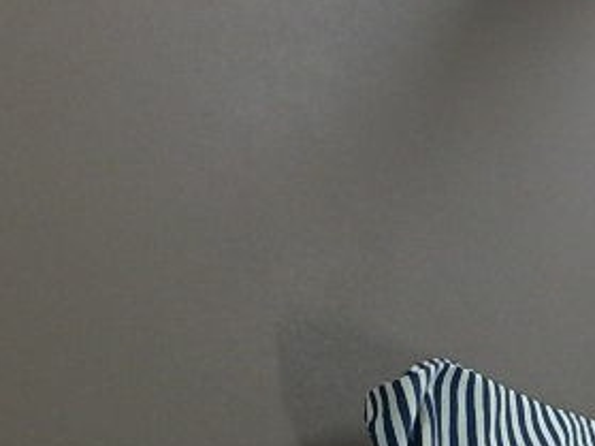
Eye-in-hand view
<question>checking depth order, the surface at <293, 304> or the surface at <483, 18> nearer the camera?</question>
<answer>the surface at <293, 304></answer>
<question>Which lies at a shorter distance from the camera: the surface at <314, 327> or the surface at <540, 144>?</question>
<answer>the surface at <314, 327></answer>
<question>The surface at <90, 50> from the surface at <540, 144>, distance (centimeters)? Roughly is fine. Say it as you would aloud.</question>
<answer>twenty centimetres</answer>
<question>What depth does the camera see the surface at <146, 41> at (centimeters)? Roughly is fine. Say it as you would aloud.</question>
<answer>thirty-eight centimetres</answer>
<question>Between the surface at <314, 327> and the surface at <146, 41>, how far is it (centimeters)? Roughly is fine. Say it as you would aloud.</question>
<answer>thirteen centimetres</answer>
